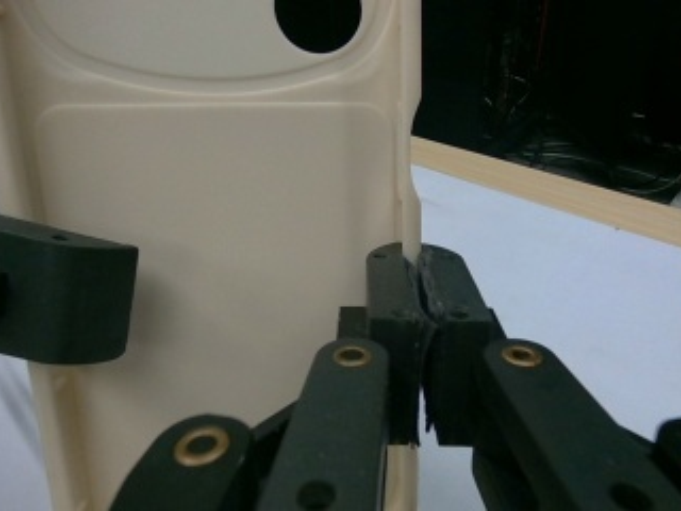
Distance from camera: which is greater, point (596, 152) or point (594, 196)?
Point (596, 152).
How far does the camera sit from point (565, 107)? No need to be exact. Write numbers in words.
Six feet.
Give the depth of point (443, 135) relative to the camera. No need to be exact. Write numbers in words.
Six feet.
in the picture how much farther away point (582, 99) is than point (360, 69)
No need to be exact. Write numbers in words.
Five feet.
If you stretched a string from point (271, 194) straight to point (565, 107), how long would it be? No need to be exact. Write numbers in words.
Six feet.
